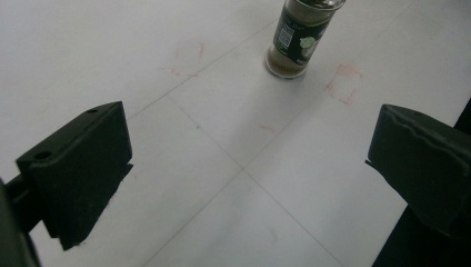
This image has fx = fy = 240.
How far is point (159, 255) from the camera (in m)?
0.147
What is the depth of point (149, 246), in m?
0.148
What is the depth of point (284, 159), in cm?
18.6
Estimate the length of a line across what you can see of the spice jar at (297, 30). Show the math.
Actual span: about 3.5 cm
Edges: (279, 20), (318, 42)
Apparent span = sqrt((318 - 279)^2 + (42 - 20)^2) = 45 px
